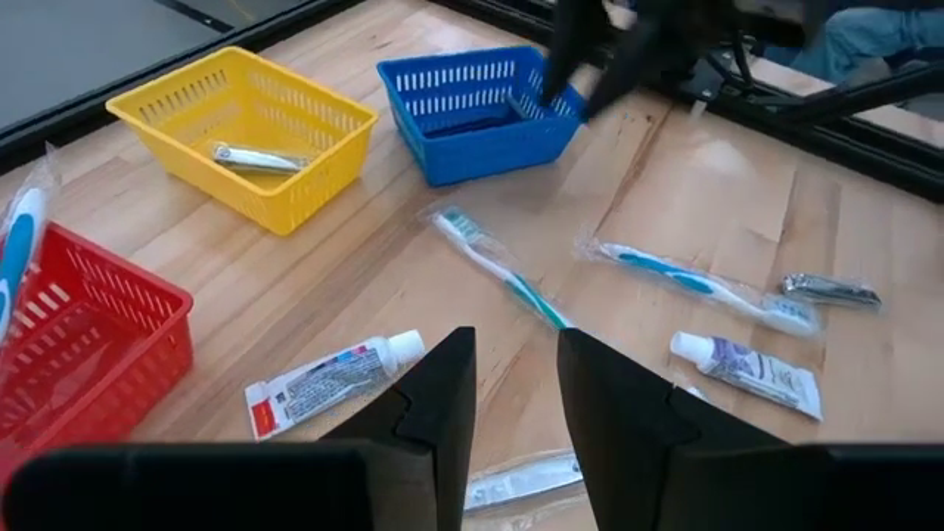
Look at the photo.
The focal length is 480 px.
Would cropping away the left half of this picture keep the silver tube at column 260, row 160 in view?
(a) yes (b) no
b
To put the silver tube at column 260, row 160 at the image centre by turning the camera, should the camera turn left or right?
(a) left (b) right
a
